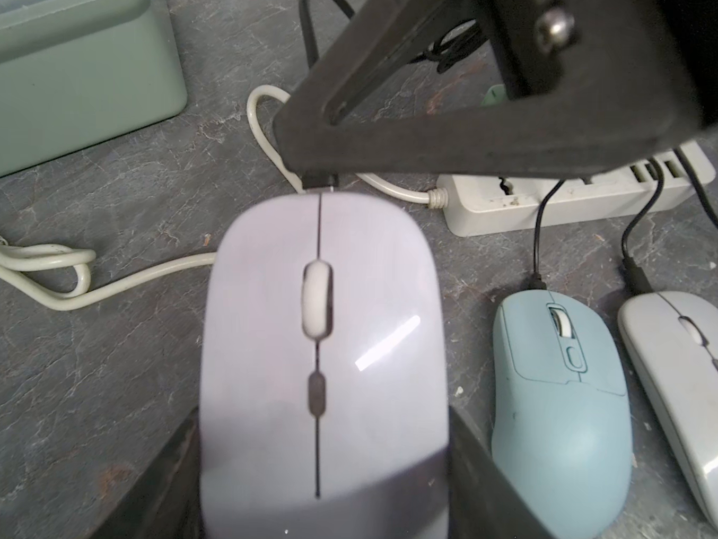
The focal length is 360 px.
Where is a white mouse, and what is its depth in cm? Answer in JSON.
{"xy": [325, 379], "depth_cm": 7.7}
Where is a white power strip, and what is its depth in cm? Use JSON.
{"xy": [491, 204], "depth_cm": 21.8}
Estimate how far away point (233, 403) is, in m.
0.079
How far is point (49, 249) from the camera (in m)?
0.233
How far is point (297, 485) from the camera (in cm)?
7.4
